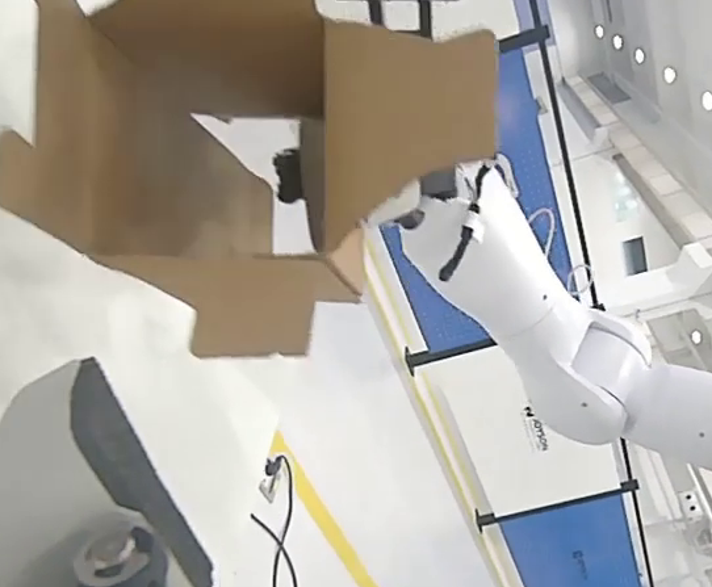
shallower of pixel 352,388 and pixel 603,129: Pixel 352,388.
spatial distance pixel 661,251 to pixel 352,388: 4.49m.
pixel 661,251 camera range: 5.95m.
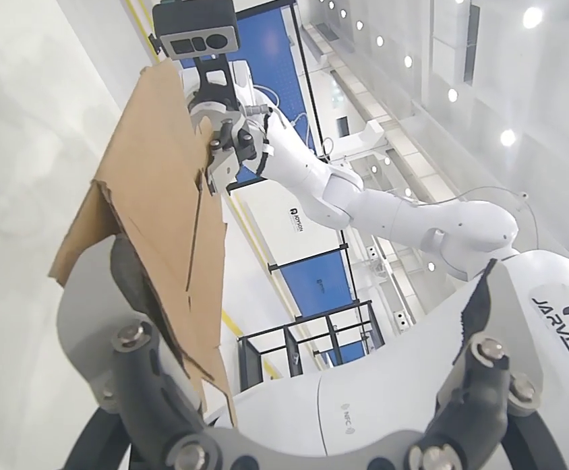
shallower of pixel 382,350 and pixel 27,337: Pixel 27,337.
spatial distance pixel 459,246 to pixel 382,350: 0.23m.
pixel 253,202 camera range: 3.93m.
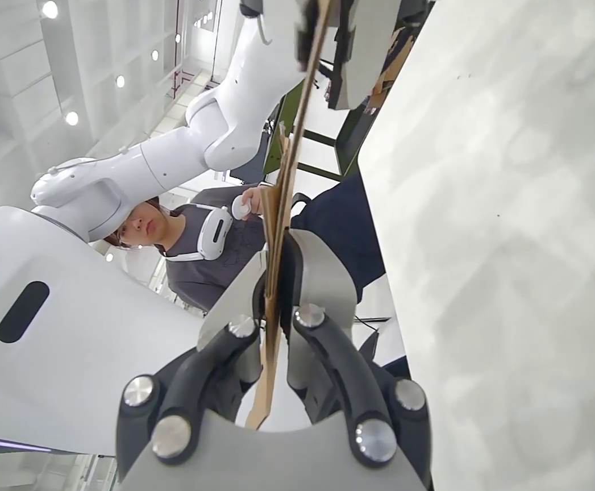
shallower of pixel 30,166 and pixel 553,70: Pixel 553,70.
spatial distance pixel 553,70 to pixel 518,196: 0.12m.
pixel 164,41 camera range: 5.83m.
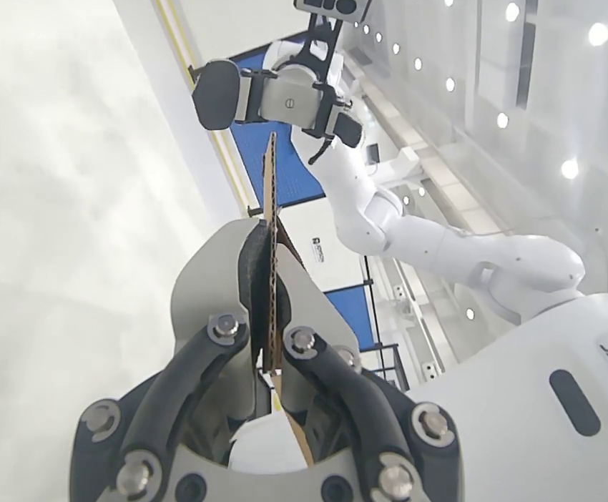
shallower of pixel 211,38 and pixel 363,284: Pixel 211,38.
spatial distance pixel 536,412 to pixel 363,284: 3.98m.
pixel 338,431 camera range: 0.08m.
